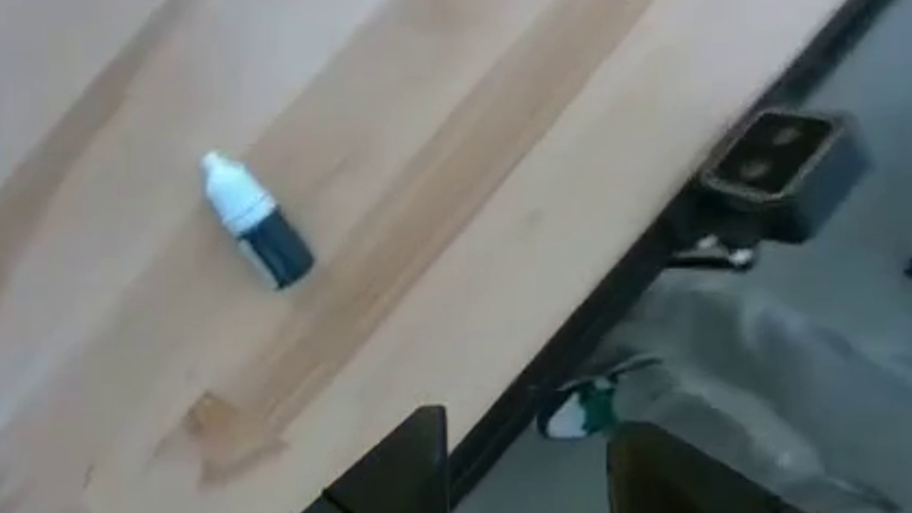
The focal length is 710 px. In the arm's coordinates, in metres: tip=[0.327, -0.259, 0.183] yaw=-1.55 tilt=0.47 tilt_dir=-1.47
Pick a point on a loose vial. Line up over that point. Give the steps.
Loose vial: pixel (258, 225)
Where the gripper would land: (303, 254)
Error right in the picture: about -0.014 m
Error up in the picture: about 0.010 m
Picture right, in the arm's axes = (cos(yaw), sin(yaw)) = (cos(-1.55), sin(-1.55)) = (0.021, -1.000)
Picture up, in the arm's axes = (-sin(yaw), cos(yaw)) = (1.000, 0.021)
Move = error right * picture right + error up * picture up = -0.014 * (0.021, -1.000) + 0.010 * (1.000, 0.021) = (0.010, 0.014) m
Goal = tip + move = (0.327, -0.259) + (0.010, 0.014) = (0.337, -0.245) m
Distance to move = sqrt(0.010^2 + 0.014^2) = 0.017 m
Already lined up (within 0.02 m)? 0.017 < 0.02, so yes
